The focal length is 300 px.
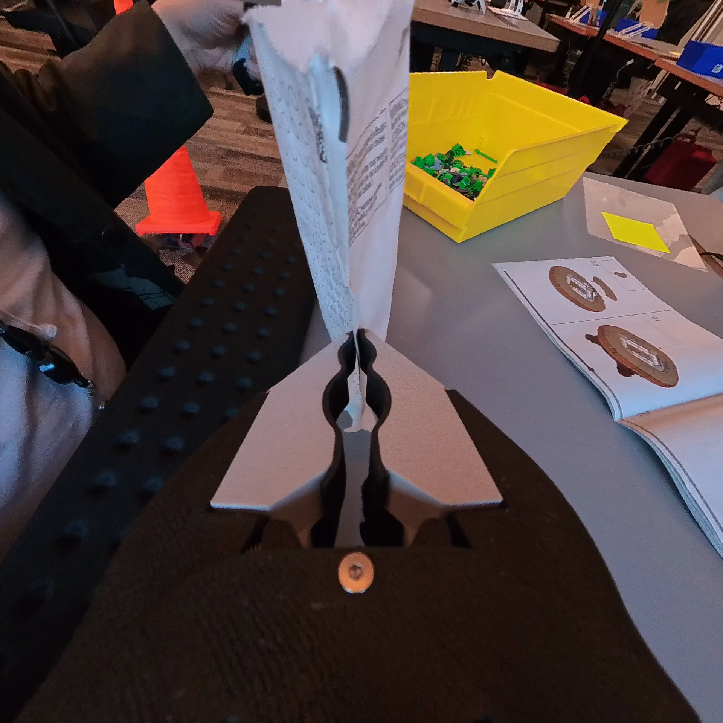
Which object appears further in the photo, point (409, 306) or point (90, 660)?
point (409, 306)

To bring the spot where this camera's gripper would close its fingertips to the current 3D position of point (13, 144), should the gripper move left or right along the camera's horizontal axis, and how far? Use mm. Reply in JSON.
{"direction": "left", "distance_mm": 229}

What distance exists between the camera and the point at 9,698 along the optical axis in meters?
0.105

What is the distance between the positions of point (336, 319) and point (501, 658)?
0.396 ft

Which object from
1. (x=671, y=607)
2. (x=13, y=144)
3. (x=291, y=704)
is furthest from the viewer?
(x=13, y=144)

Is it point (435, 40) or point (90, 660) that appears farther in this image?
point (435, 40)

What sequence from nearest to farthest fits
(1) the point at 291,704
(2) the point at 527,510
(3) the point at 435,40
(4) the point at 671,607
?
1. (1) the point at 291,704
2. (2) the point at 527,510
3. (4) the point at 671,607
4. (3) the point at 435,40

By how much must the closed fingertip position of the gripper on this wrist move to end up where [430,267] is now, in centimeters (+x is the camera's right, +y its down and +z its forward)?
(7.5, -8.6, 16.8)

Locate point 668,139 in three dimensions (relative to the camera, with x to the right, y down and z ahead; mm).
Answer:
(2177, -1569, 2148)

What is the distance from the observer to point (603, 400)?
0.811ft

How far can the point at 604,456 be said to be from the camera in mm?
216

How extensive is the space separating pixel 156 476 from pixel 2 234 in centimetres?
20.8

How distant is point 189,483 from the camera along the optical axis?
2.71 inches

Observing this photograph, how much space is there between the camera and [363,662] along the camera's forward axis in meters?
0.041

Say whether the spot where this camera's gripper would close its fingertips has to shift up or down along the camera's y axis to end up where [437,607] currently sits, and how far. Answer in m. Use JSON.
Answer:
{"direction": "down", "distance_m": 0.051}

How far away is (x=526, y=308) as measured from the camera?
0.302 metres

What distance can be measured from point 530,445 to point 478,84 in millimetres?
540

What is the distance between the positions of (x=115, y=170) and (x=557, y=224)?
548mm

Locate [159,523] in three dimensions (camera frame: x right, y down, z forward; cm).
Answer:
(-4.1, 3.3, 6.1)

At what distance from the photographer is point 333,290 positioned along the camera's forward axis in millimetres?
127

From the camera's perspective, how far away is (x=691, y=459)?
20.9 cm

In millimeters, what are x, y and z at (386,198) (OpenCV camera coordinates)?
(10, -63, 117)

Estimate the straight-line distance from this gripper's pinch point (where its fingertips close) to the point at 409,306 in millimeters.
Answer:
142

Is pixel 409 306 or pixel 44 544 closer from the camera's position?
pixel 44 544

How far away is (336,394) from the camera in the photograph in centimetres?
10.2

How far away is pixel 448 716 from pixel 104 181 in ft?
1.587

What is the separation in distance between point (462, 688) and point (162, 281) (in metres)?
0.367
